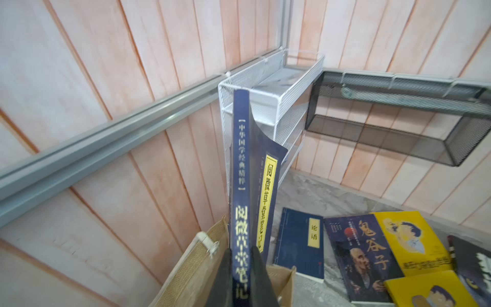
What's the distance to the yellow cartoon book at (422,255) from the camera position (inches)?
17.9 inches
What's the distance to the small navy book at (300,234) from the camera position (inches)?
20.7 inches
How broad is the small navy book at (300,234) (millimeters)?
129 millimeters
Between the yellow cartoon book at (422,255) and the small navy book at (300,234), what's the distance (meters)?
0.309 meters
